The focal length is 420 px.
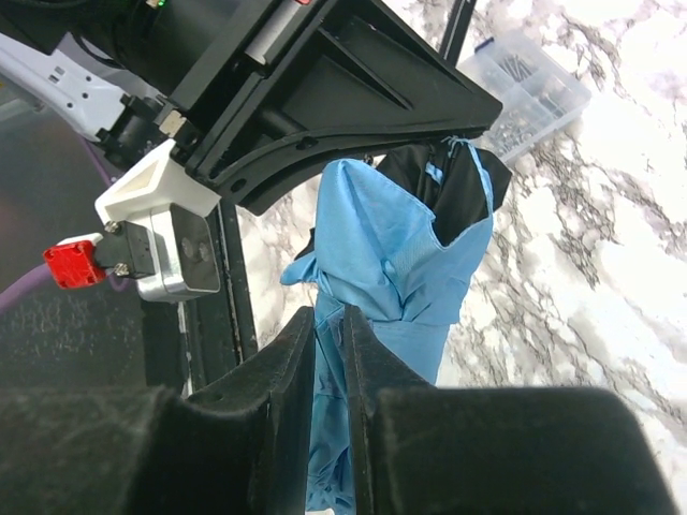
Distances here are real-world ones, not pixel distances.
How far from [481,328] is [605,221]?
0.587 feet

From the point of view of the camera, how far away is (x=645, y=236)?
0.44 metres

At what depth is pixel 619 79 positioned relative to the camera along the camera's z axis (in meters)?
0.50

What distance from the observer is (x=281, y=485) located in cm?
7.4

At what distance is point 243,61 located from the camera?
0.16 meters

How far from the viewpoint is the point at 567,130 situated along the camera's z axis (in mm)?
496

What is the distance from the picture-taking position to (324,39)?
0.17m

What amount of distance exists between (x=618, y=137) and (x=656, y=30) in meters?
0.15

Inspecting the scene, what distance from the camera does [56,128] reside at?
2.343ft

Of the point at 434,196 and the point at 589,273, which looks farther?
the point at 589,273

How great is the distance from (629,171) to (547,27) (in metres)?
0.23

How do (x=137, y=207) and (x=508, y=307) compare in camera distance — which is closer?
(x=137, y=207)

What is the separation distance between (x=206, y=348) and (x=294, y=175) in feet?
1.28

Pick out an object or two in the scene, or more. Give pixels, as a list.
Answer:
- clear parts box (531, 90)

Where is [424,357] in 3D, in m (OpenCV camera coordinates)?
(0.031, 0.038, 0.165)

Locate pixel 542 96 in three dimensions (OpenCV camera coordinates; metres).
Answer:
(0.229, -0.191, 0.487)

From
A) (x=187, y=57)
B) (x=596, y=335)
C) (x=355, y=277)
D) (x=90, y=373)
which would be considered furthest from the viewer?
(x=90, y=373)

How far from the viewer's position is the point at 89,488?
0.097 ft
